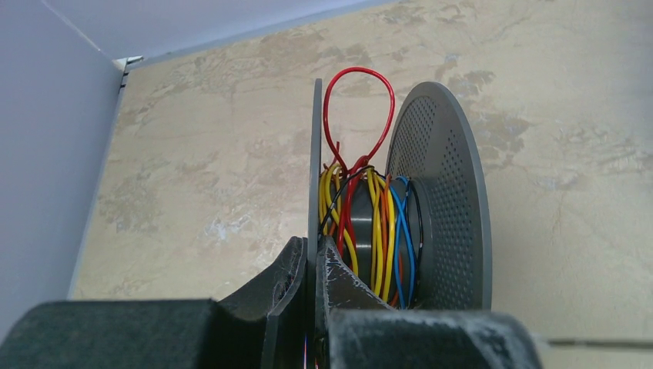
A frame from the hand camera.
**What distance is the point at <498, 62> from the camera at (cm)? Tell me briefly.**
From the lens, the point at <498, 62> is about 43.4 cm away.

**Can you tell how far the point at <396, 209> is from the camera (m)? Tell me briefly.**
Looking through the camera, the point at <396, 209> is about 0.178 m away.

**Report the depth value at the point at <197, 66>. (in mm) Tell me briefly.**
The estimated depth of the point at <197, 66> from the camera is 575 mm.

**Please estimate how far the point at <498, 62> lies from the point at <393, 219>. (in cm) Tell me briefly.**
The point at <393, 219> lies at a distance from the point at <498, 62> of about 37.1 cm.

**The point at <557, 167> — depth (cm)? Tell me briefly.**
The point at <557, 167> lies at roughly 36.3 cm from the camera.

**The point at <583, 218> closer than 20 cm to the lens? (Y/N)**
N.

